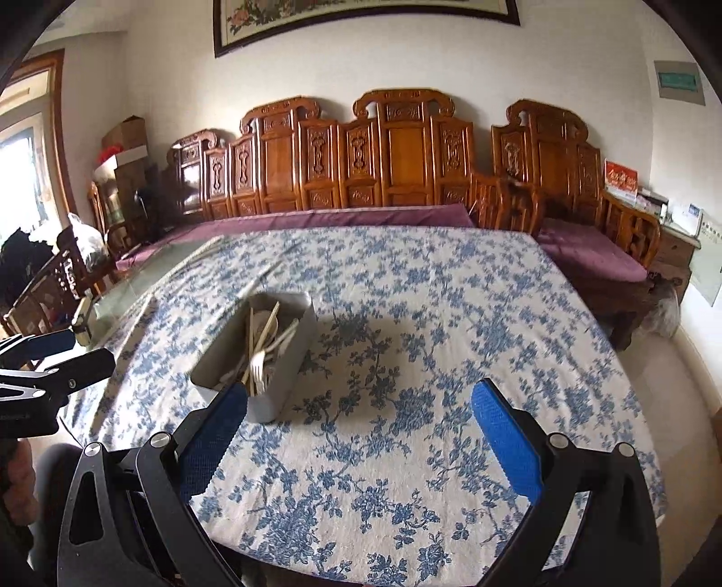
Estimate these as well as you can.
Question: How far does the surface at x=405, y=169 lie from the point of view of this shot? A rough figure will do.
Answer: 127 centimeters

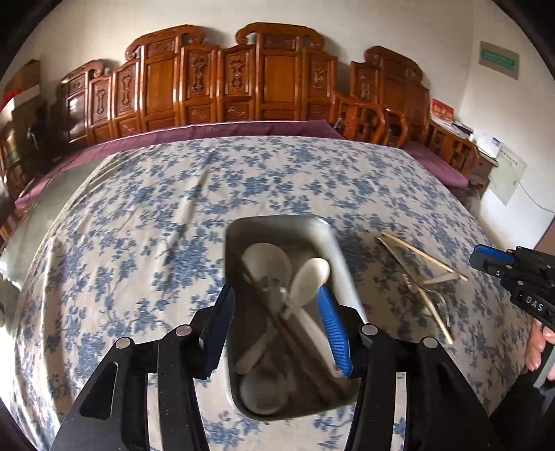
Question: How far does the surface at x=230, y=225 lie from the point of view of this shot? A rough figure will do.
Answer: 23 centimeters

